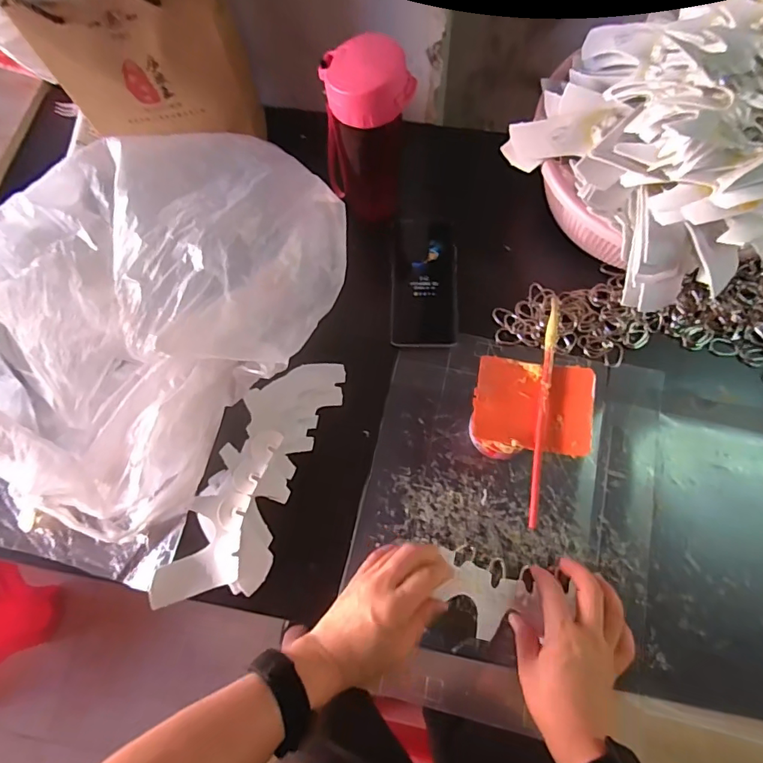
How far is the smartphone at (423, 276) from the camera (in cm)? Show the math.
Opposite edges: (423, 221), (423, 347)
Physical size across the view ≈ 14.3 cm
Size in the image = 347 − 221 = 126 px
Focal length ≈ 480 px
Distance = focal length × physical size / size in the image = 480 × 14.3 / 126 = 54.5 cm
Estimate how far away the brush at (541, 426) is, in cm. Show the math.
Opposite edges: (555, 296), (530, 529)
Physical size across the view ≈ 20.4 cm
Size in the image = √((555 − 530)² + (529 − 296)²) = 234 px
Distance = focal length × physical size / size in the image = 480 × 20.4 / 234 = 41.8 cm
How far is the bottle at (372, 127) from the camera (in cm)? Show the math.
Opposite edges: (364, 32), (383, 221)
Physical size across the view ≈ 19.4 cm
Size in the image = √((383 − 364)² + (221 − 32)²) = 190 px
Distance = focal length × physical size / size in the image = 480 × 19.4 / 190 = 49.0 cm
